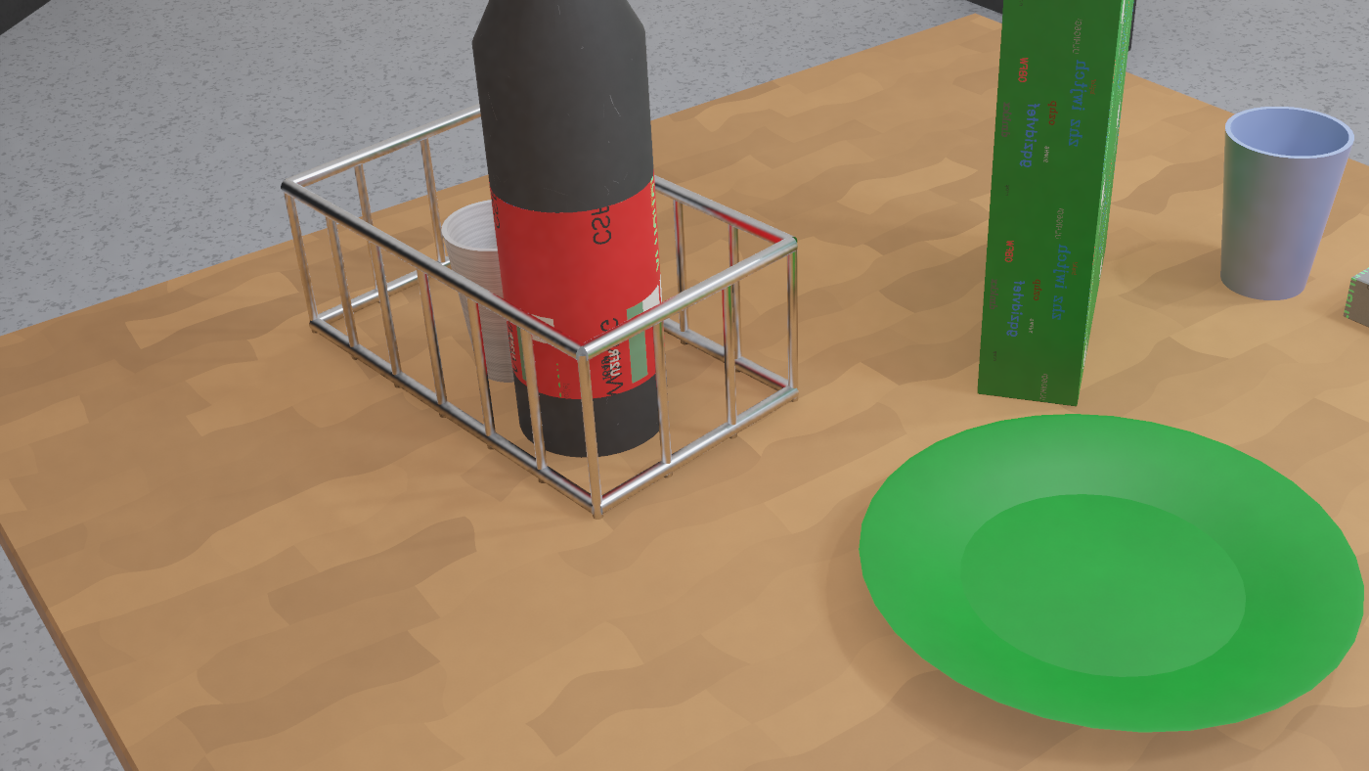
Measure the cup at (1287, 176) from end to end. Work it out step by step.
Real size: about 12.0 cm
Endpoints: (1284, 298), (1290, 106)
Size in pixels = sqrt((1290 - 1284)^2 + (298 - 106)^2) = 192 px
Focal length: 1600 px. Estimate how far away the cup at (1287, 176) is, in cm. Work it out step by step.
Distance = focal length * real size / size in pixels = 1600 * 12.0 / 192 = 100.0 cm
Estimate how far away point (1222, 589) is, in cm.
78.3
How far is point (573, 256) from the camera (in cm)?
83.3
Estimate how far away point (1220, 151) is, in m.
1.189
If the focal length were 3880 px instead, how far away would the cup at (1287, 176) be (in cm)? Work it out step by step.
Distance = focal length * real size / size in pixels = 3880 * 12.0 / 192 = 242.5 cm
